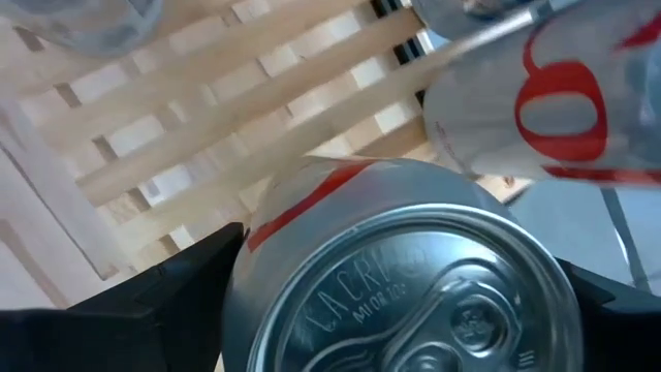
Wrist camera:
Find the left/right offset of the can at column 394, row 278 relative to the tips of the gripper.
right by 0.2 centimeters
